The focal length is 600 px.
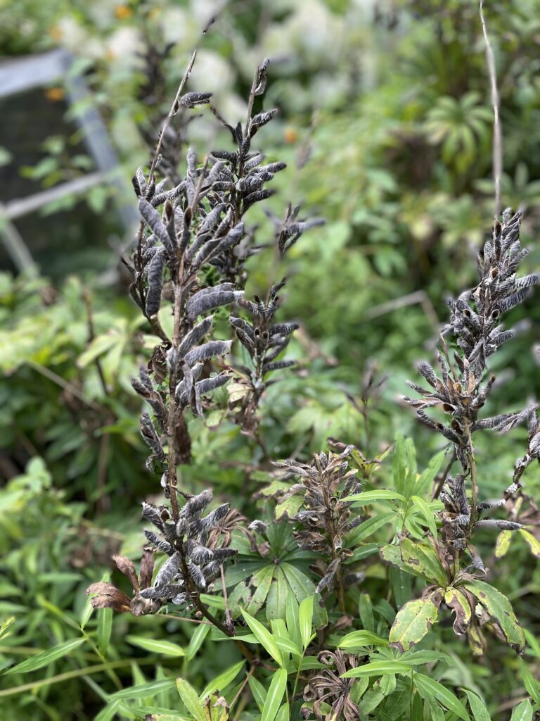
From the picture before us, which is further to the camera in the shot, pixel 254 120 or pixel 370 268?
pixel 370 268

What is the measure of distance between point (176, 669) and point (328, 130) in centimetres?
181

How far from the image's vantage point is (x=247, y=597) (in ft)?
2.38

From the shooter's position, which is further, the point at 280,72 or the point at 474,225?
the point at 280,72

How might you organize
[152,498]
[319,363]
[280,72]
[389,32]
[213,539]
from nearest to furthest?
1. [213,539]
2. [152,498]
3. [319,363]
4. [389,32]
5. [280,72]

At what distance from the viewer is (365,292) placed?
1862 mm

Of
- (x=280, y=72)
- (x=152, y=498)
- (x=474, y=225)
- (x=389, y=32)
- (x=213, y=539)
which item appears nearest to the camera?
(x=213, y=539)

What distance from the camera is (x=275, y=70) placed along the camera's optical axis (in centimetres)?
321

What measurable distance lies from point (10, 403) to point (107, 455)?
0.98 feet

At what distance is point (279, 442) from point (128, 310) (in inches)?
37.7

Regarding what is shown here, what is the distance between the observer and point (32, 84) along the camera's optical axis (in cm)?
230

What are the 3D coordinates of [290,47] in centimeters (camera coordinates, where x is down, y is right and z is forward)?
(-156, 10, 299)

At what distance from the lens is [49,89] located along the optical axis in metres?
2.29

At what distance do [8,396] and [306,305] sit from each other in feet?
3.11

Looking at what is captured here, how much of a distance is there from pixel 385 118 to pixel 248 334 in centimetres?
160

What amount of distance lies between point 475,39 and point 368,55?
3.49 feet

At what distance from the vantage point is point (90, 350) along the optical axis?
3.87 ft

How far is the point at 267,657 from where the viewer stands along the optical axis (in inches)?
33.4

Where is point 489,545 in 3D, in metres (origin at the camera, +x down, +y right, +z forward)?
(0.35, 0.42, 1.13)

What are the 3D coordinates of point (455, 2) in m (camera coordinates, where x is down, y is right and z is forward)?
(-1.09, 0.57, 1.83)

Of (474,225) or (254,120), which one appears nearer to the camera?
(254,120)

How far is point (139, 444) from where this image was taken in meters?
1.36

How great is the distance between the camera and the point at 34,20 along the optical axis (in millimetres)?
2482
